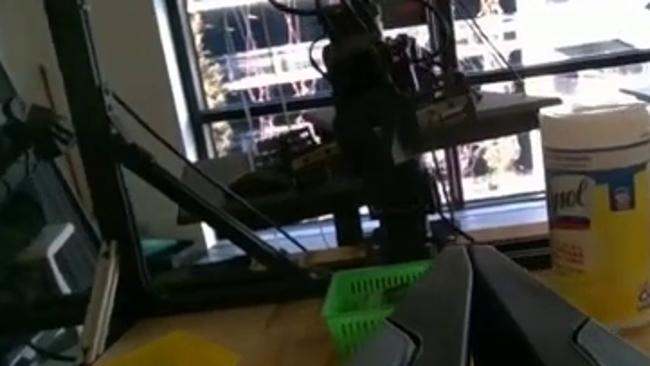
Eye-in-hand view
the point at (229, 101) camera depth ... 361.1 cm.
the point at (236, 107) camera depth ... 360.7 cm.
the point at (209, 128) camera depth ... 366.9 cm.
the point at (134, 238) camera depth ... 78.0 cm.
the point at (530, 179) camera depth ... 328.5 cm.
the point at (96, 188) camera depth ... 76.5 cm.
